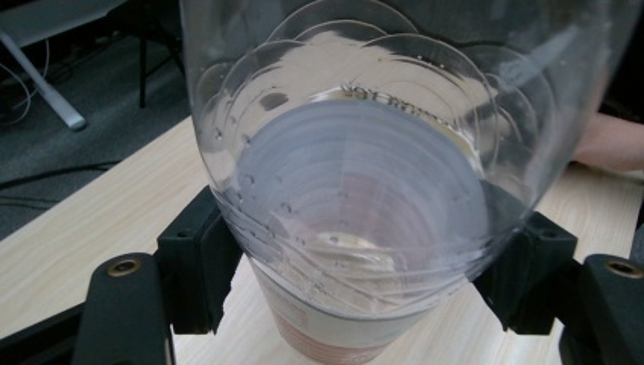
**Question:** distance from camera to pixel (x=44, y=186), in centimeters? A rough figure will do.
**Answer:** About 128 centimeters

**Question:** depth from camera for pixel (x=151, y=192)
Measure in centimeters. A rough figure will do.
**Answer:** About 44 centimeters

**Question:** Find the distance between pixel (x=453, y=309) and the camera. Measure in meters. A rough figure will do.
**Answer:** About 0.33 meters

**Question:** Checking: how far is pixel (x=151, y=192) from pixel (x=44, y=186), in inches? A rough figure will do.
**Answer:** About 47 inches

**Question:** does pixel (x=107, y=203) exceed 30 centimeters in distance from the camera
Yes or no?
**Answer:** Yes

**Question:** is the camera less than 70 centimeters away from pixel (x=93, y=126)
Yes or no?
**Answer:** No

